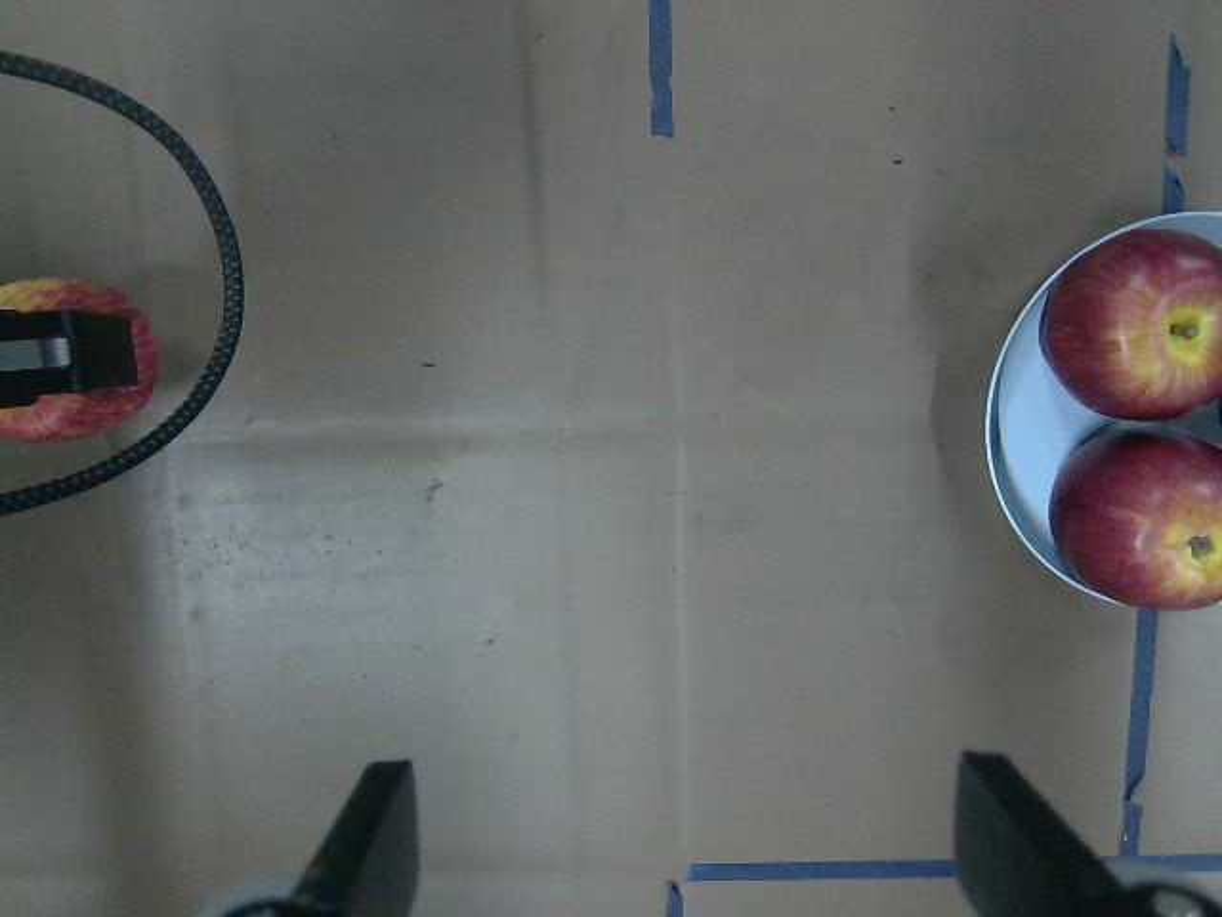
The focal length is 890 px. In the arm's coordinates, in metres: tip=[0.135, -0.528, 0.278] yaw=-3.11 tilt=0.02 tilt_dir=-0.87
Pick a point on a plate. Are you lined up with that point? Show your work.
Plate: pixel (1037, 421)
Going straight down, the gripper lands at: (653, 532)
Offset right in the image: about 0.180 m
Offset up in the image: about 0.050 m
Image right, in the arm's axes = (cos(yaw), sin(yaw)) = (cos(-3.11), sin(-3.11)) = (-1.000, -0.032)
Image up, in the arm's axes = (-sin(yaw), cos(yaw)) = (0.032, -1.000)
Move = offset right * image right + offset up * image up = 0.180 * (-1.000, -0.032) + 0.050 * (0.032, -1.000) = (-0.178, -0.056) m
Goal = tip + move = (0.135, -0.528) + (-0.178, -0.056) = (-0.043, -0.584) m
Distance to move = sqrt((-0.178)^2 + (-0.056)^2) = 0.187 m
Lined up (within 0.02 m)? 0.187 >= 0.02, so no
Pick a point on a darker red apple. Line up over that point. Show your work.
Darker red apple: pixel (1135, 514)
Going straight down, the gripper lands at: (653, 532)
Offset right in the image: about 0.197 m
Offset up in the image: about 0.014 m
Image right, in the arm's axes = (cos(yaw), sin(yaw)) = (cos(-3.11), sin(-3.11)) = (-1.000, -0.032)
Image up, in the arm's axes = (-sin(yaw), cos(yaw)) = (0.032, -1.000)
Move = offset right * image right + offset up * image up = 0.197 * (-1.000, -0.032) + 0.014 * (0.032, -1.000) = (-0.197, -0.020) m
Goal = tip + move = (0.135, -0.528) + (-0.197, -0.020) = (-0.062, -0.548) m
Distance to move = sqrt((-0.197)^2 + (-0.020)^2) = 0.198 m
Lined up to begin with (within 0.02 m)? 0.198 >= 0.02, so no
